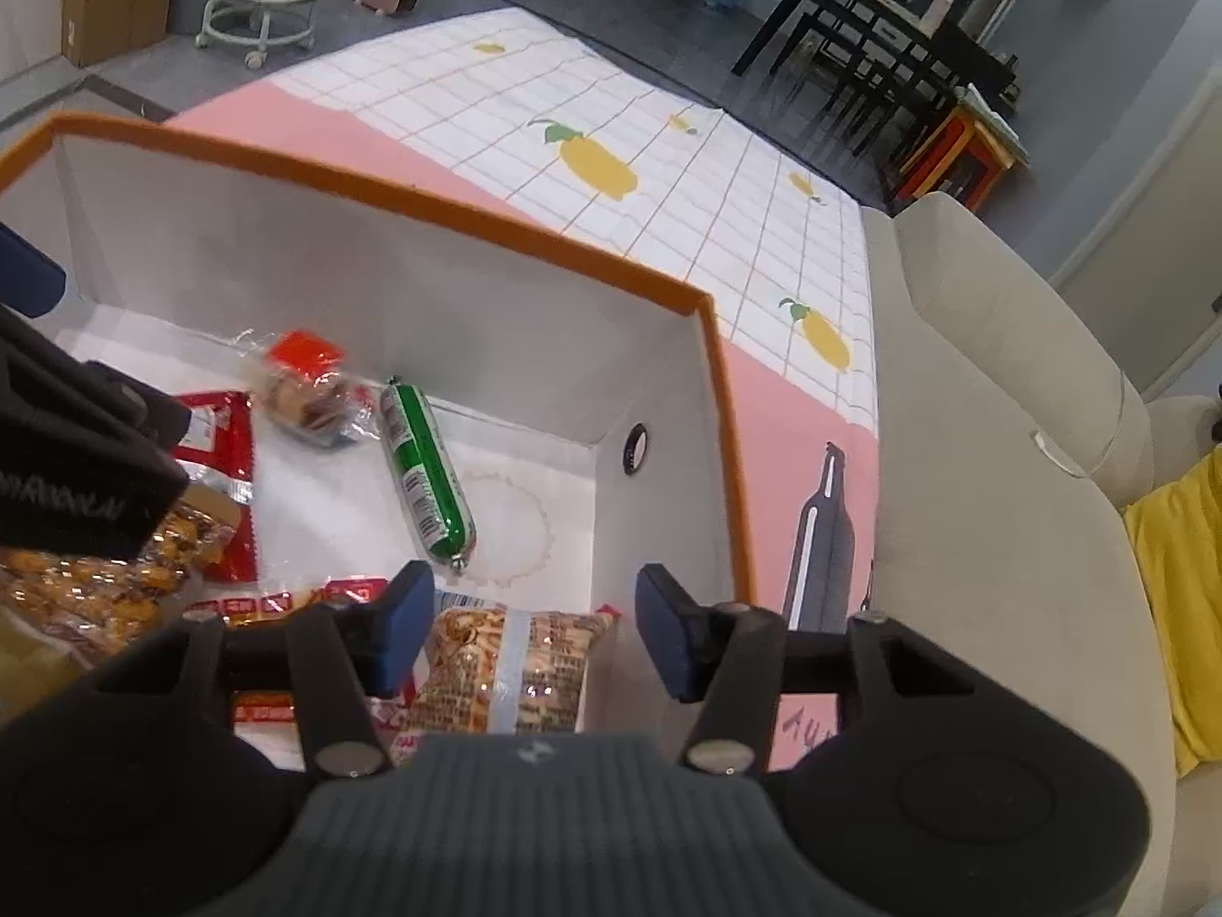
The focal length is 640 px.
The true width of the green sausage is 0.024 m.
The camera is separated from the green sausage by 0.256 m.
